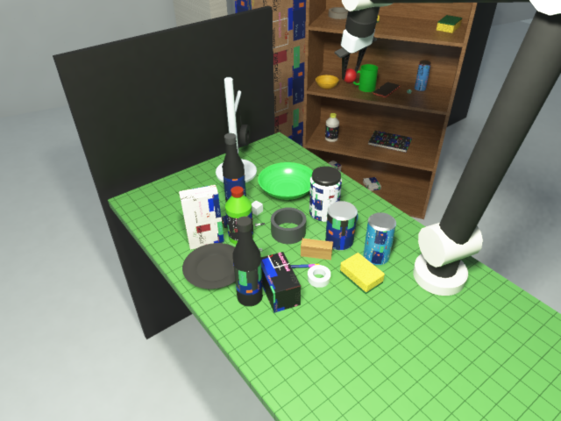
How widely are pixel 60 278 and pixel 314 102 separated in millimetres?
1491

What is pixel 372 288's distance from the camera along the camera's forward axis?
3.551ft

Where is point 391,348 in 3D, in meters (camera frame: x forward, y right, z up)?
(0.963, 0.231, -0.288)

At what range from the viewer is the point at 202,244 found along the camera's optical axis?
119.9 centimetres

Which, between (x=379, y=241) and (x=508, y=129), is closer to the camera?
(x=508, y=129)

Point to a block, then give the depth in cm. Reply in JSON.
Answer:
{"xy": [316, 249], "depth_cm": 114.9}

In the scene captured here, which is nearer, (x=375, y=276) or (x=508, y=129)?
(x=508, y=129)

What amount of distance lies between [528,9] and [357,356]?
17.007 ft

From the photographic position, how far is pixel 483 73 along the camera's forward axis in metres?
3.85

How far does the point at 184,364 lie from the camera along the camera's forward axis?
5.798 feet

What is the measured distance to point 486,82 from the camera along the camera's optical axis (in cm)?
370.1

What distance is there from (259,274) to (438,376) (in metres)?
0.42

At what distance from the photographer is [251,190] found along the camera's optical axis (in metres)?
1.39

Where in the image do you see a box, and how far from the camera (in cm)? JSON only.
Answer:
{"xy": [280, 282], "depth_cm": 101.6}

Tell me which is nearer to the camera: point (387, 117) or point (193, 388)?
point (193, 388)

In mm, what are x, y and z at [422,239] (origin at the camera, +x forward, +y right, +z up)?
(1051, 322, -65)

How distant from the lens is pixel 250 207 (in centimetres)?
115.7

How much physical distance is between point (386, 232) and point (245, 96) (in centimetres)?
73.5

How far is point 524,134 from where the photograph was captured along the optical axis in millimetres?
782
